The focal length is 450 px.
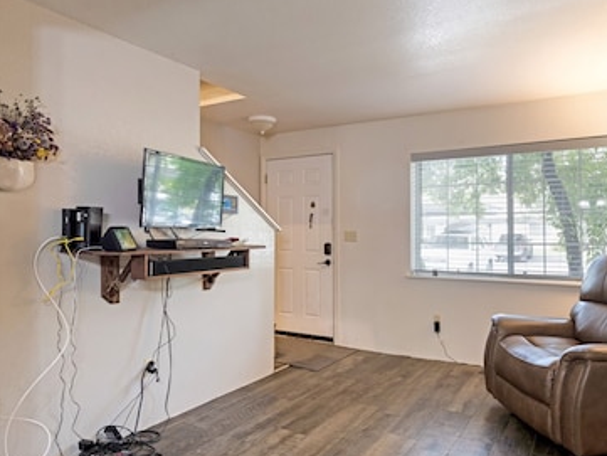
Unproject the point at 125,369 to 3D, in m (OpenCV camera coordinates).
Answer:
(-0.99, 0.82, 2.70)

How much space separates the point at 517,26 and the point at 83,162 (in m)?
2.40

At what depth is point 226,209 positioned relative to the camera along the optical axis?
3294mm

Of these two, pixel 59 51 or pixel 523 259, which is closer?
pixel 59 51

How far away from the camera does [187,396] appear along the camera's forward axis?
302 cm

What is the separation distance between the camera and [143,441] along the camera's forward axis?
2.55m

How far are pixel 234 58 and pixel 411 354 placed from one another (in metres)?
2.87

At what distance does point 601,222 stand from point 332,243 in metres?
2.48

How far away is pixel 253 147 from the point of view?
510 centimetres

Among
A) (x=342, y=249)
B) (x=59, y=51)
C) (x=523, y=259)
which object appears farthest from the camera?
(x=342, y=249)

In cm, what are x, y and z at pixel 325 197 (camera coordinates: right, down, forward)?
(27, -30, 468)

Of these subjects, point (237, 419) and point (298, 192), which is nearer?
point (237, 419)

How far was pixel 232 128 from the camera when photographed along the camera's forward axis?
4844 mm

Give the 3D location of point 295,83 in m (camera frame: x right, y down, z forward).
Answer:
(-0.02, -1.04, 3.41)

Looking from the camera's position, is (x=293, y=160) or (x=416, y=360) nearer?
(x=416, y=360)

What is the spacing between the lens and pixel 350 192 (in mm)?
4499

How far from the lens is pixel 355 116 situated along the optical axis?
4281 millimetres

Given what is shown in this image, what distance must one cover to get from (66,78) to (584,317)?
3.33 metres

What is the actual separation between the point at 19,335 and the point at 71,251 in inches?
17.4

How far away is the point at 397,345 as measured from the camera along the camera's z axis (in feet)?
13.6

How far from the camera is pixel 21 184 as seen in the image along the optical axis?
7.33 feet

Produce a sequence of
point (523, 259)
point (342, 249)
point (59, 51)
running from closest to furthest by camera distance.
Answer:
point (59, 51) → point (523, 259) → point (342, 249)

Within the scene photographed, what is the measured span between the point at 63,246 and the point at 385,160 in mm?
2811
